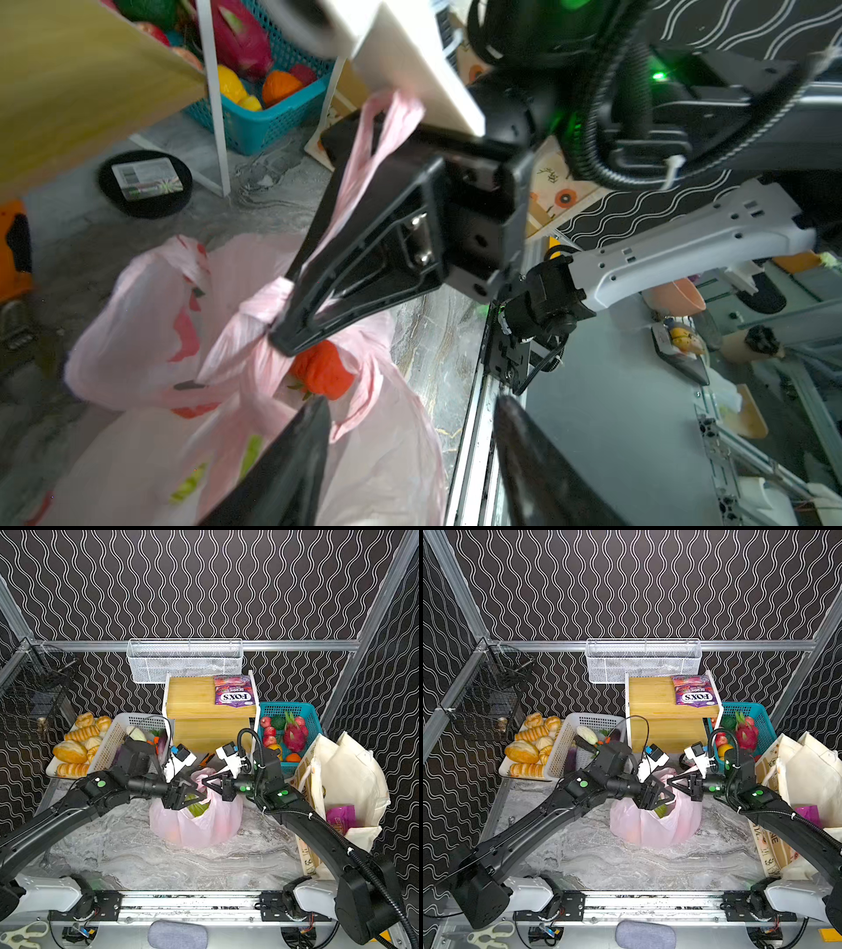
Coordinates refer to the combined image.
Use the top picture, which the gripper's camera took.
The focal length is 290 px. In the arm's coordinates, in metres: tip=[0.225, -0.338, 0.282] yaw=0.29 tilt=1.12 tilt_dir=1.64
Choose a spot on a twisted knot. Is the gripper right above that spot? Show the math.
Twisted knot: pixel (274, 305)
Going straight down, the gripper lands at: (301, 450)
Offset right in the image ~ -0.048 m
Offset up in the image ~ 0.034 m
Image right, in the arm's axes = (cos(yaw), sin(yaw)) = (cos(0.29), sin(0.29)) = (0.958, 0.286)
Image up, in the arm's axes = (-sin(yaw), cos(yaw)) = (-0.286, 0.958)
Move = offset right * image right + offset up * image up = -0.048 * (0.958, 0.286) + 0.034 * (-0.286, 0.958) = (-0.056, 0.019) m
Goal = tip + move = (0.225, -0.338) + (-0.056, 0.019) = (0.169, -0.319) m
Distance to move = sqrt((-0.056)**2 + 0.019**2) = 0.059 m
Lined up (within 0.02 m)? 0.059 >= 0.02, so no
